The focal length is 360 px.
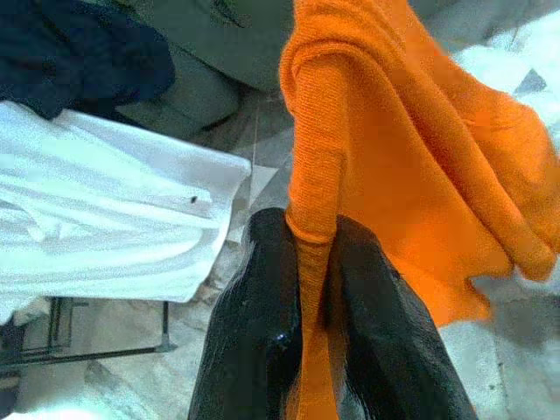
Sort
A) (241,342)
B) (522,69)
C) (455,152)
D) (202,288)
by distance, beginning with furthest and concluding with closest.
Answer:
(202,288)
(522,69)
(455,152)
(241,342)

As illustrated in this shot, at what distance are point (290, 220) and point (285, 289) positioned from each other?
0.019 meters

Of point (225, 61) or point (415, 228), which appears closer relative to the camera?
point (415, 228)

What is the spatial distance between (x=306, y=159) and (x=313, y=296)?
0.101 ft

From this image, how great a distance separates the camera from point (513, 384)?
65.2 cm

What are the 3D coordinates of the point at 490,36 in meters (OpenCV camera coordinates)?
(0.495, -0.411, 0.833)

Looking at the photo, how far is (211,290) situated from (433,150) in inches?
42.91

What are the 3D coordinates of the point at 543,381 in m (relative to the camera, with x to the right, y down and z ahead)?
(0.469, 0.310, 0.629)

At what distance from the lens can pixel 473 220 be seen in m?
0.126

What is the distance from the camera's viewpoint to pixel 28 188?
62.0 cm

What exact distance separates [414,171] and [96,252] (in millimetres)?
791

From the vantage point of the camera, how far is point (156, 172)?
0.768 metres

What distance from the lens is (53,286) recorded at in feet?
2.387

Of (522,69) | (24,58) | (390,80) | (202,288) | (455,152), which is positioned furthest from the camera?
(202,288)

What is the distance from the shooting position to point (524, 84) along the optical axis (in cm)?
76.3

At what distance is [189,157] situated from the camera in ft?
2.676

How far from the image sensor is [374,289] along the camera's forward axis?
0.065 meters

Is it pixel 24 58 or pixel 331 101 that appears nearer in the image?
pixel 331 101

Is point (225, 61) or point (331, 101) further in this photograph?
point (225, 61)

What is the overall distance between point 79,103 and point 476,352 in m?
0.904

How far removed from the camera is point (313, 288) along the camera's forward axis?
0.260 feet

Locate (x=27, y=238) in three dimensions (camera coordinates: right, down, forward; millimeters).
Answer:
(-481, 56, 663)
